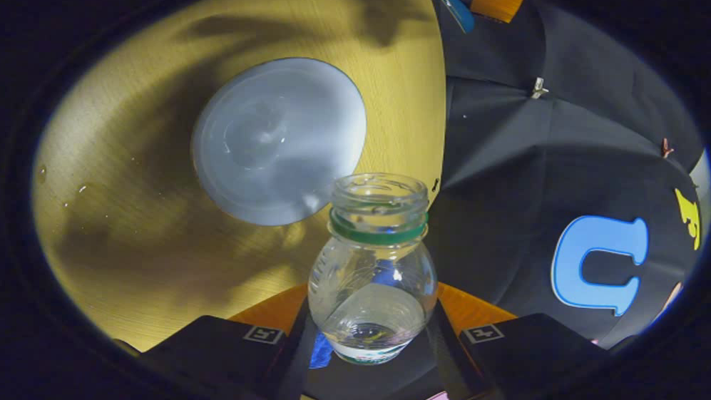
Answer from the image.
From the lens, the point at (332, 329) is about 9.3 centimeters away.
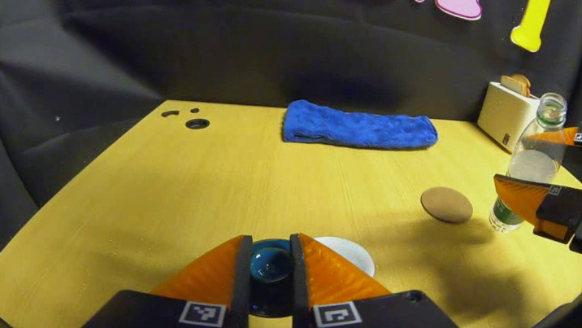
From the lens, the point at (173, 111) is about 60.0 centimeters away.
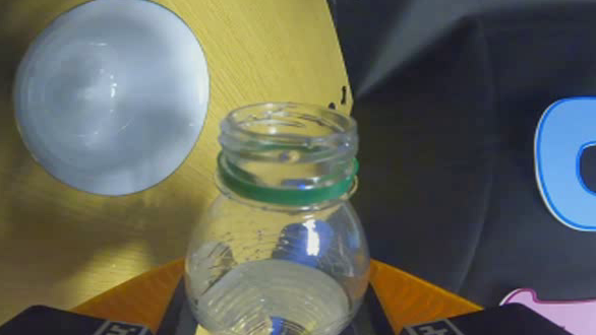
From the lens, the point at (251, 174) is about 9.1 centimeters away.
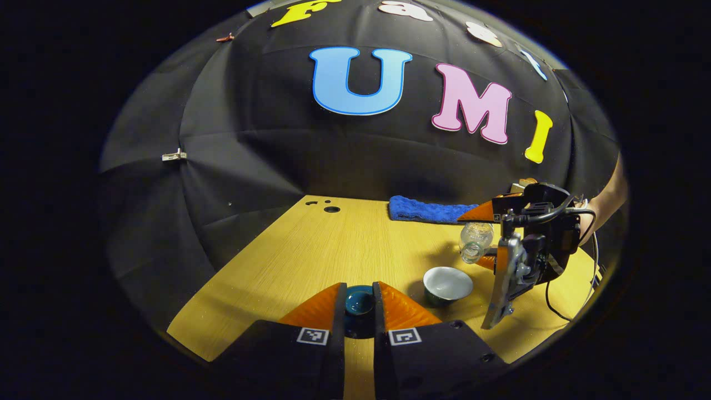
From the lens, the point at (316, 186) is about 66.8 centimeters away.
